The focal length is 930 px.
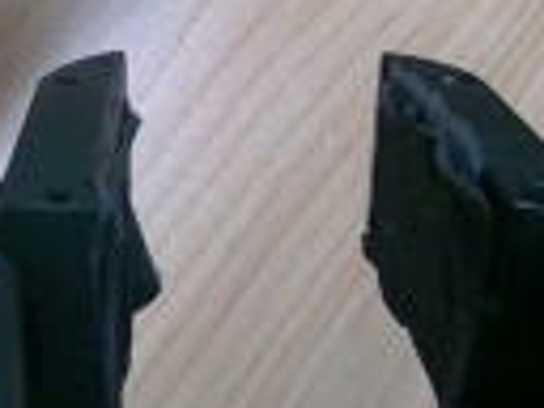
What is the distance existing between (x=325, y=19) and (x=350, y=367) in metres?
0.093

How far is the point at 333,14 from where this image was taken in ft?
0.819

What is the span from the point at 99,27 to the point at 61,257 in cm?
15.7

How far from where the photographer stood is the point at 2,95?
8.19 inches

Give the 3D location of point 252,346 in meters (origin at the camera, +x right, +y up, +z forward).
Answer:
(-0.005, -0.031, 0.208)

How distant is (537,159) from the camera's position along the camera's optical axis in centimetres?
8.9

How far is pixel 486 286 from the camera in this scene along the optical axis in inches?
3.34

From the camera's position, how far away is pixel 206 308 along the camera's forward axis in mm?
207

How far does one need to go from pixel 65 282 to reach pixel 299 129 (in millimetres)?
159

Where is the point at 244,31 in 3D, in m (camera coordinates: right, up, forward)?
(-0.008, 0.045, 0.238)

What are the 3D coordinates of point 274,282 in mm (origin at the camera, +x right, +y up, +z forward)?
(0, -18, 215)

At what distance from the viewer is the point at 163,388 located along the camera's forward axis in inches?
7.77

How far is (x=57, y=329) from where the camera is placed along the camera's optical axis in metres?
0.078

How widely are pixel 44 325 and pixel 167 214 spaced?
0.439 ft

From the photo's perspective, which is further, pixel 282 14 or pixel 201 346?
pixel 282 14

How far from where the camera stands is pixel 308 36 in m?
0.244

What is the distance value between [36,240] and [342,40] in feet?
0.597

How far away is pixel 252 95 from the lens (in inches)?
9.11
